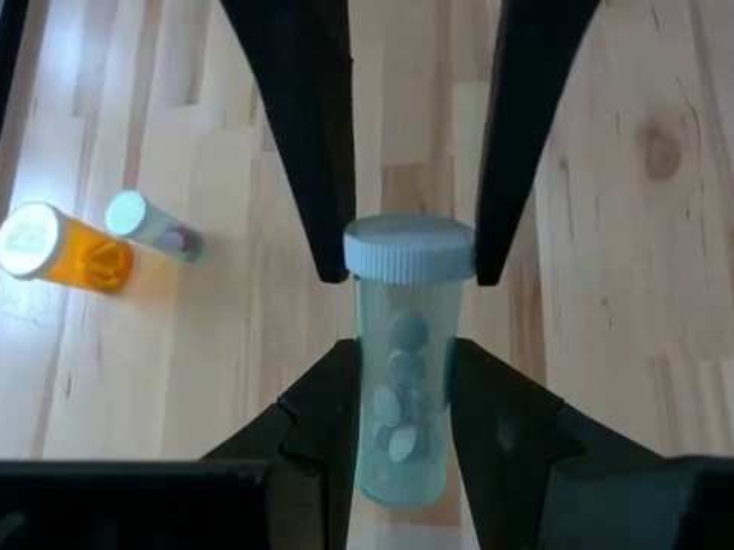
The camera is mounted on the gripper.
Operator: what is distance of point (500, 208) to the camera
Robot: About 9.5 cm from the camera.
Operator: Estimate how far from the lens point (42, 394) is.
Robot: About 33.6 cm from the camera.
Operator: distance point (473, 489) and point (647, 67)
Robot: About 28.7 cm apart.
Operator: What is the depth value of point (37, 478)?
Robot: Looks like 3.3 cm.
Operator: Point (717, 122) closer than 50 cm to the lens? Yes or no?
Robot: yes
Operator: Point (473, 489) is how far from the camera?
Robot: Roughly 8.6 cm from the viewpoint.
